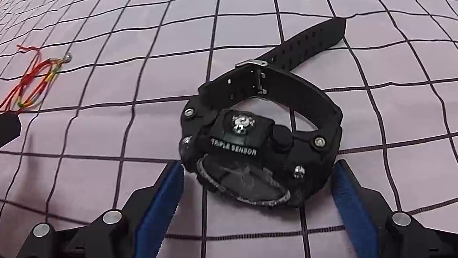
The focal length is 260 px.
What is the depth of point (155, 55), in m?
0.174
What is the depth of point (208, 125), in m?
0.088
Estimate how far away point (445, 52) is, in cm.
16.1
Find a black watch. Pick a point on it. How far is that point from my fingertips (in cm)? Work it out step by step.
Where the fingertips would meet: pixel (259, 176), depth ≈ 12.9 cm
Black watch: pixel (260, 141), depth ≈ 8.1 cm
Ahead = object depth - fingertip depth = 8.1 - 12.9 = -4.8 cm
Right of the fingertips ≈ 0.0 cm
Down from the fingertips ≈ -2.5 cm
Distance = √(ahead² + right² + down²) = √((-4.8)² + 0.0² + (-2.5)²) = 5.4 cm
